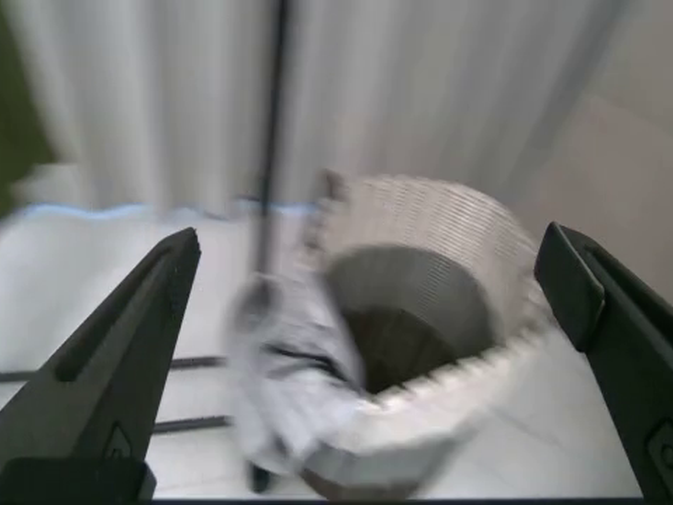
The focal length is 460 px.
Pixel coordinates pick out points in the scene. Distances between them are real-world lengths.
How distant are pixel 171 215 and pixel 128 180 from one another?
0.495ft

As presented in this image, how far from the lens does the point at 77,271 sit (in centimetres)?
111.0

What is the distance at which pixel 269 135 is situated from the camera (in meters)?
0.579

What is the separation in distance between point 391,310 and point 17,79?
0.751m

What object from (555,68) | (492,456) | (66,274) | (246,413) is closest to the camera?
(246,413)

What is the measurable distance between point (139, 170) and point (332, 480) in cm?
94.6

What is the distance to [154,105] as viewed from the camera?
109.4 cm

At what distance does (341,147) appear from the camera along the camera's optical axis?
1374mm

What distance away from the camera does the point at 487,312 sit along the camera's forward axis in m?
0.801

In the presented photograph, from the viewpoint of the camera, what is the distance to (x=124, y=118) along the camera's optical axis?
1.149 meters

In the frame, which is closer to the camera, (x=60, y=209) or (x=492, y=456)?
(x=492, y=456)

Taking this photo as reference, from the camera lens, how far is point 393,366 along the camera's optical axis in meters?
1.006

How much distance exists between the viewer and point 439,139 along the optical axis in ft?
4.687

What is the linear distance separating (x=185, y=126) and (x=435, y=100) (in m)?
0.695

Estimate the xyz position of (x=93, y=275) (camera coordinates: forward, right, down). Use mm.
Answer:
(1111, -597, 57)

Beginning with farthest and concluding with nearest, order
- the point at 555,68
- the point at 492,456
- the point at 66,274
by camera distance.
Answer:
the point at 555,68 > the point at 66,274 > the point at 492,456

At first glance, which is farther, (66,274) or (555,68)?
(555,68)

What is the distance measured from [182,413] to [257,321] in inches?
21.29

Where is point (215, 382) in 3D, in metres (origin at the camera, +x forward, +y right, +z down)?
(0.942, -0.251, 0.269)

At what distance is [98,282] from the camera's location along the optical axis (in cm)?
109.2

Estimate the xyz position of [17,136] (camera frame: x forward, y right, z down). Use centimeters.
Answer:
(63.4, -45.0, -16.3)

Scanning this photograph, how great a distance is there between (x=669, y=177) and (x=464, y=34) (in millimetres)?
608

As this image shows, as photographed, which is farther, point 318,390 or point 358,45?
point 358,45
